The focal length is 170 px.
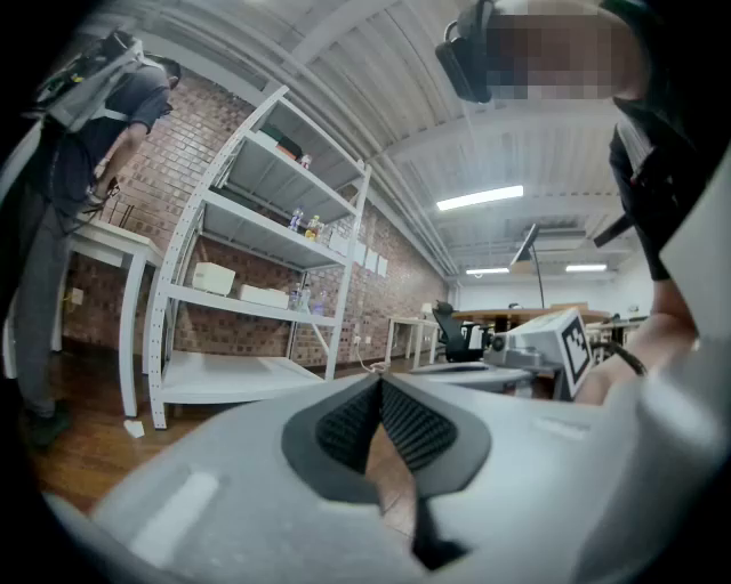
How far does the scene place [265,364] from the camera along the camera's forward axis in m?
1.074

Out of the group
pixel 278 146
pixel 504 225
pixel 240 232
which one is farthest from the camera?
pixel 504 225

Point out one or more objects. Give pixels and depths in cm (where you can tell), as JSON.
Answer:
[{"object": "work table", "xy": [103, 242]}, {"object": "ribbed white roof", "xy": [377, 69]}, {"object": "office chair", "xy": [454, 330], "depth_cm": 187.3}]

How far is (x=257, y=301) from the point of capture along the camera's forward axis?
81.0 cm

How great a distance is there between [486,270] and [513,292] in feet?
3.577

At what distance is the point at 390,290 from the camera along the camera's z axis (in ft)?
8.892

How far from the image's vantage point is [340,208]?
120.6cm

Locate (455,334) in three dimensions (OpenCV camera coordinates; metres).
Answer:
(0.997, 0.510, 1.818)

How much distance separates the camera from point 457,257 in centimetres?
402.1

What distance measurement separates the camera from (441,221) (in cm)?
299.6

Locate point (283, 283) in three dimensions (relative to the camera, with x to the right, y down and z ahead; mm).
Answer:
(-731, -60, 1411)

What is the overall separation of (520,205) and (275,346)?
3949mm

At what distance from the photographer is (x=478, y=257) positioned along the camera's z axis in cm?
392.8

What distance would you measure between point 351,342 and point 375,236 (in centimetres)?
149.5

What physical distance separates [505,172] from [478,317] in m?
2.551

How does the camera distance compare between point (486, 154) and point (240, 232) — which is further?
point (486, 154)

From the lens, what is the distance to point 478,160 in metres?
1.725

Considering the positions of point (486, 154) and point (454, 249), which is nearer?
point (486, 154)
